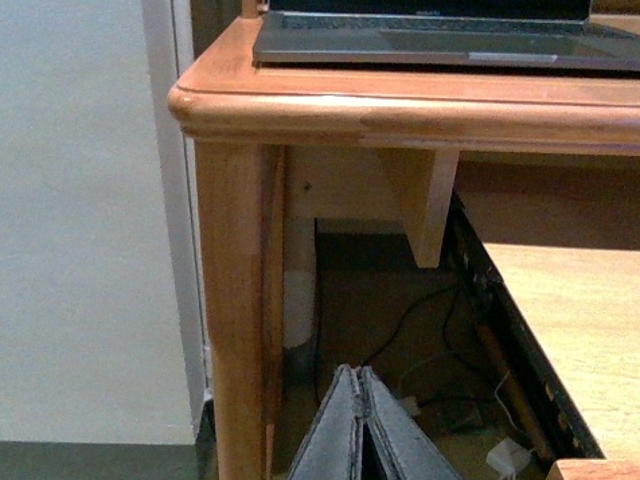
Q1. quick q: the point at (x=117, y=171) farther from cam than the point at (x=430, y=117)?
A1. Yes.

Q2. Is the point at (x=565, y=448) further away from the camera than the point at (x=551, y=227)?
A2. No.

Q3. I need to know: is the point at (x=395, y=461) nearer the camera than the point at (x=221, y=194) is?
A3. Yes.

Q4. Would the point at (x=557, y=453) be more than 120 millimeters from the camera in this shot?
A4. Yes.

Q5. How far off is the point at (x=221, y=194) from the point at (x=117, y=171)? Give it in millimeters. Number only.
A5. 357

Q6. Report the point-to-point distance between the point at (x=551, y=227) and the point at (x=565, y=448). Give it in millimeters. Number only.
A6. 161

